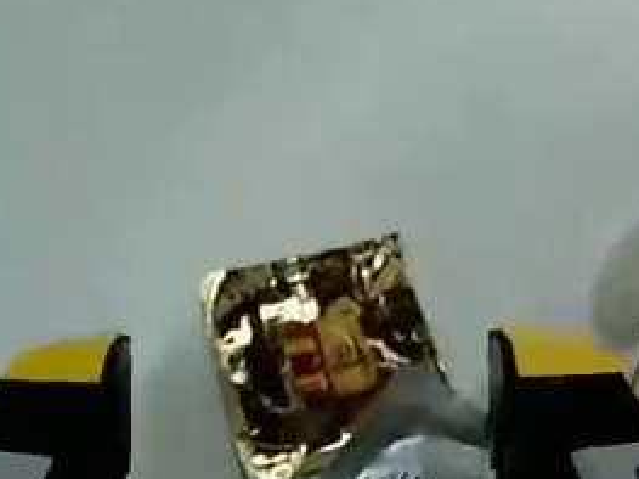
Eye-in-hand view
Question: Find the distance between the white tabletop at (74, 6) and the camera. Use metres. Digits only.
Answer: 0.200

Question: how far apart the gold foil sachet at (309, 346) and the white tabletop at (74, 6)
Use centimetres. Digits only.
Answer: 18.2

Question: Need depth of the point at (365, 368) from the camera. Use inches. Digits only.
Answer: 5.7

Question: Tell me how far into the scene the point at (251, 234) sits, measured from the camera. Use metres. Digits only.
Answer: 0.163

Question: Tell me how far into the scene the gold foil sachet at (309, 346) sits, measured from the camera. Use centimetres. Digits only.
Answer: 14.7

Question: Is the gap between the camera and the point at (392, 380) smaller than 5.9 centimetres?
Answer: no

